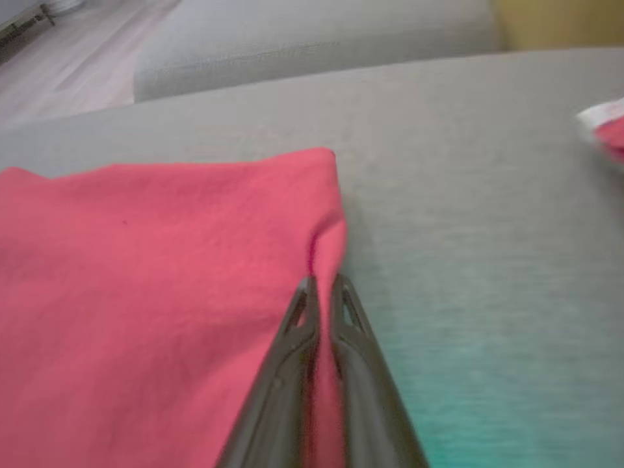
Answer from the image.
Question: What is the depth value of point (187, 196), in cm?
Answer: 15.7

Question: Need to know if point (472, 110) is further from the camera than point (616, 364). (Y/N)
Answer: Y

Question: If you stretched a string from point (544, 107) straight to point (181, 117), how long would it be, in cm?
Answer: 25.3

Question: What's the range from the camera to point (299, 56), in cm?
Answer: 43.8

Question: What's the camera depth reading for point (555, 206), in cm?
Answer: 14.2

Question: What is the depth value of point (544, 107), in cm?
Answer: 19.5

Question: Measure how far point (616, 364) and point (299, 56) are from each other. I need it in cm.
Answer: 45.3

